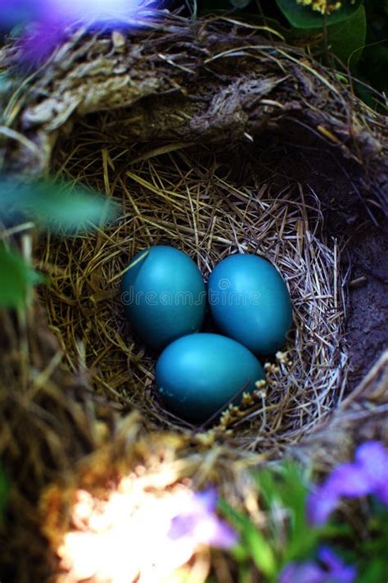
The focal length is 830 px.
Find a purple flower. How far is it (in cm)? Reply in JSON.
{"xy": [203, 522], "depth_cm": 17.5}
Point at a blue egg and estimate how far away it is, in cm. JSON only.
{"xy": [205, 375], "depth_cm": 22.7}
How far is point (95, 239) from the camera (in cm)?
25.5
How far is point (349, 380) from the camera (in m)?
0.24
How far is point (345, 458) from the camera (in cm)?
19.2
